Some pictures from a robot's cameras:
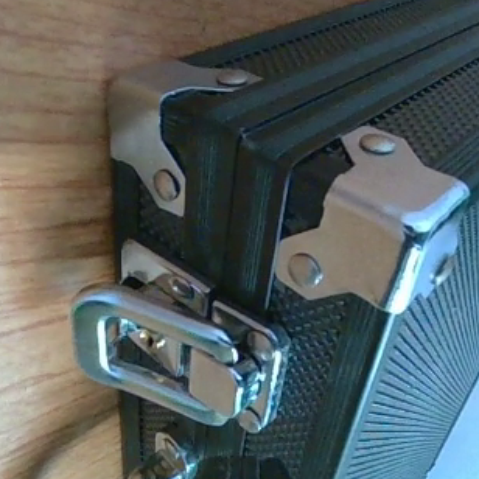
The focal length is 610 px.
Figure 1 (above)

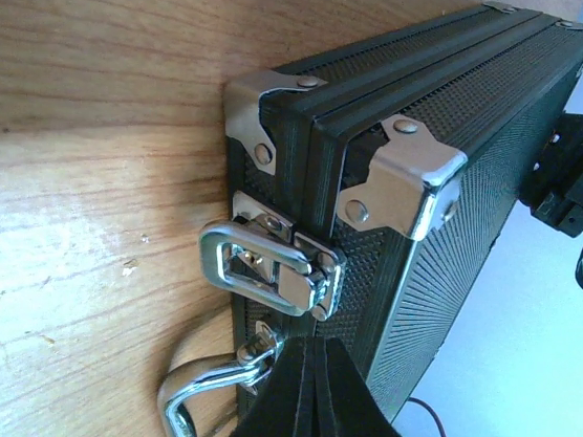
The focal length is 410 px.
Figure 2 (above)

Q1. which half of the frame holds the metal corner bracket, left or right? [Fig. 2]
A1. Right.

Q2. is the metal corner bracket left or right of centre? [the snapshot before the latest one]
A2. Right.

